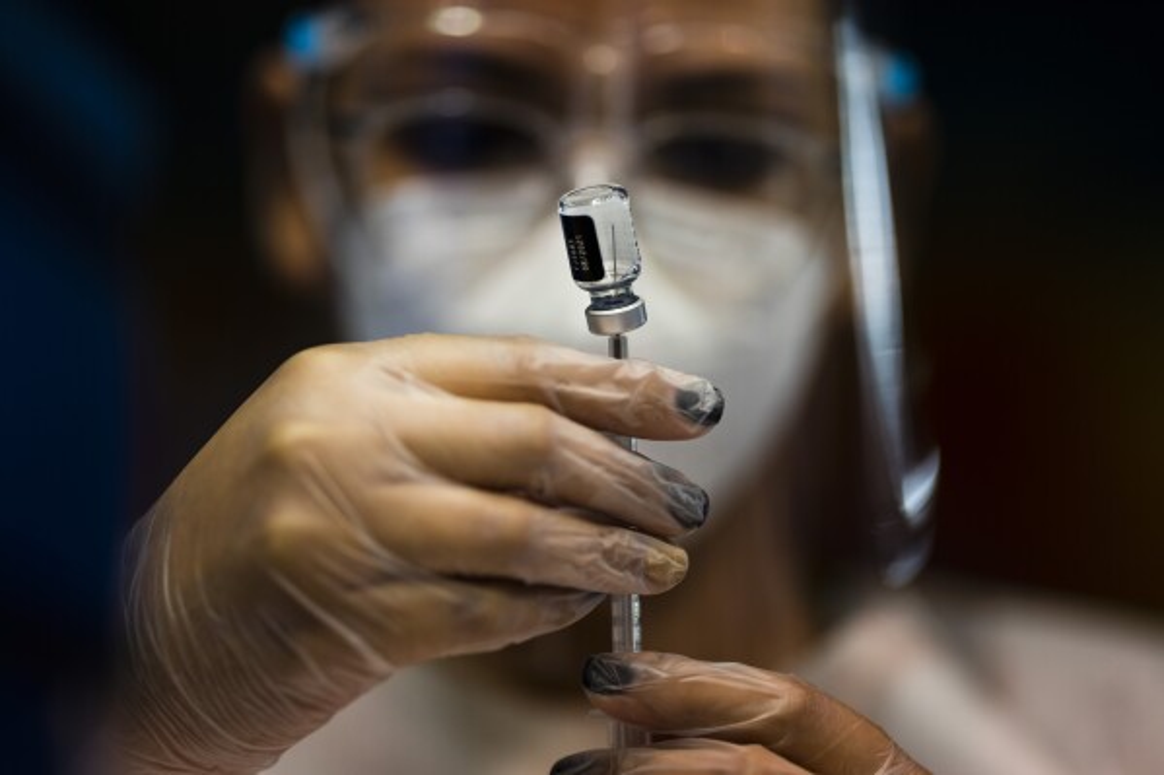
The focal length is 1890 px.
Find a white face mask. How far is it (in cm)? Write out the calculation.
Pixel: (684, 286)
Edge pixels: (346, 235), (821, 340)
Size in the image = sqrt((821 - 346)**2 + (340 - 235)**2) = 486 px
True size ~ 14.5 cm
Distance = focal length * true size / size in the image = 1890 * 14.5 / 486 = 56.4 cm
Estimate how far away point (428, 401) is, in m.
0.379
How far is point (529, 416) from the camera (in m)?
0.378
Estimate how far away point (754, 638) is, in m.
0.599
